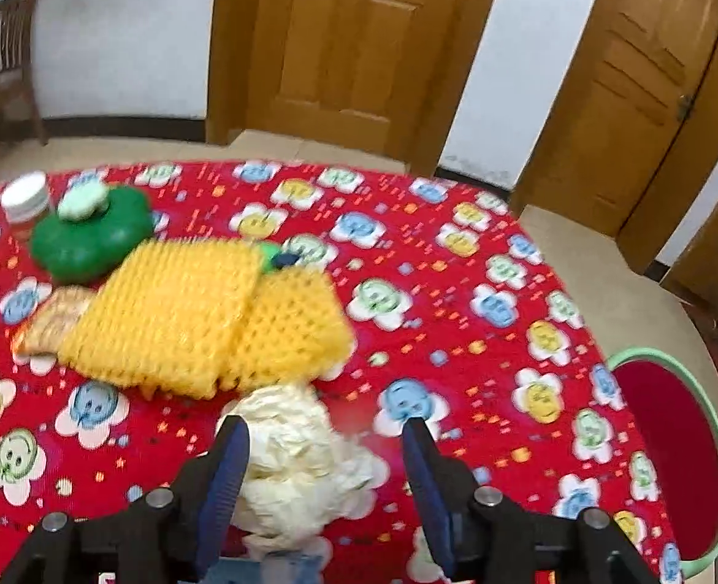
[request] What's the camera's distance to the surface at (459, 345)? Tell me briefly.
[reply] Around 22.1 cm.
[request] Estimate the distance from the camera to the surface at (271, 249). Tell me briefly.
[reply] Approximately 21.7 cm.
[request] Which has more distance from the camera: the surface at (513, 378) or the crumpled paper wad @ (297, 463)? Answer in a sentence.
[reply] I think the surface at (513, 378).
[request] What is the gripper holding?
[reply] The gripper is open and doesn't appear to be holding anything.
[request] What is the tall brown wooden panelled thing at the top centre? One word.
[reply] Door
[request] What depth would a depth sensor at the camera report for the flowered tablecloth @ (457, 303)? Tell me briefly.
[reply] 24.6 cm, roughly.
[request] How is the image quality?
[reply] Brightly lit but slightly blurry
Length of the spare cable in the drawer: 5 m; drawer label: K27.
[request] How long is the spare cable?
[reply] The spare cable is 5 m long.
